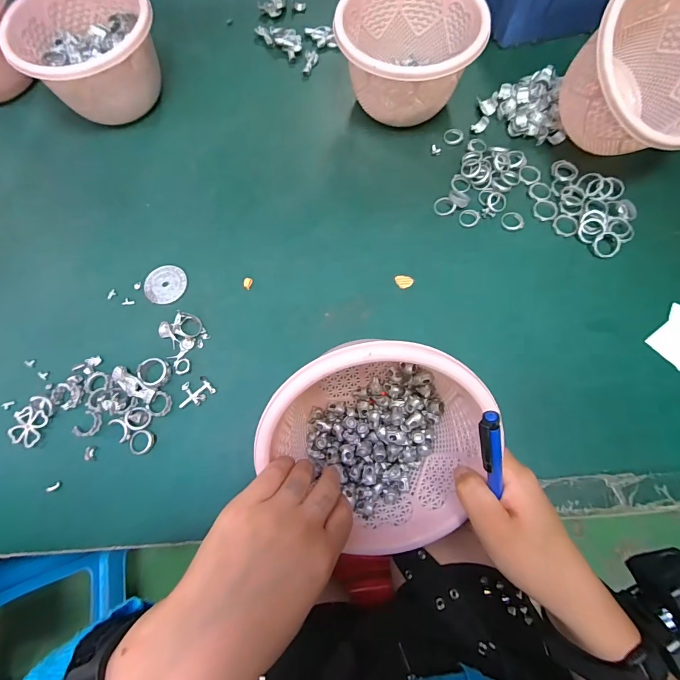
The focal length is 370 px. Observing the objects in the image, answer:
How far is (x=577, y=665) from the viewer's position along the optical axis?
8.88 inches

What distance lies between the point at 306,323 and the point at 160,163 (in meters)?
0.262

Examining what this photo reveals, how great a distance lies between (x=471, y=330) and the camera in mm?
359

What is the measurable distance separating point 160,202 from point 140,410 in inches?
8.93

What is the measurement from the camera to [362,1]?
1.272ft

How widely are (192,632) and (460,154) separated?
0.460 meters

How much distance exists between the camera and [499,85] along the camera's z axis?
17.09 inches

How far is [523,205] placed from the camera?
1.268 ft

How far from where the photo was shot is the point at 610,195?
1.246ft

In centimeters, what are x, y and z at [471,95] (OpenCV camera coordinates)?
(15.5, -28.9, 43.5)

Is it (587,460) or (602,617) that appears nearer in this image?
(602,617)

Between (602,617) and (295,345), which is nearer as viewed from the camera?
(602,617)

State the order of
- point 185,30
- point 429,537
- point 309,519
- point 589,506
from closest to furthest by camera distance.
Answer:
point 309,519 < point 429,537 < point 589,506 < point 185,30

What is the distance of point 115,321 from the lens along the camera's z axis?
0.367m

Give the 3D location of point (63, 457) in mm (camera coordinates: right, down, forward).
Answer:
(-243, 104, 324)

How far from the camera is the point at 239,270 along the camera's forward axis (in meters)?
0.378

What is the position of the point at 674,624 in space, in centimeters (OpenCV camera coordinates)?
(18.5, 15.7, 20.3)

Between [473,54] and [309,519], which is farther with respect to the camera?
[473,54]

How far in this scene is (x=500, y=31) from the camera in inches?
17.54

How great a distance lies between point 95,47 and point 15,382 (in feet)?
1.170

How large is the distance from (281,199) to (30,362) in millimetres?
296

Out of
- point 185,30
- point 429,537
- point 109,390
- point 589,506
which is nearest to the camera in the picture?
point 429,537

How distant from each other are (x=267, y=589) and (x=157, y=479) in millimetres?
192
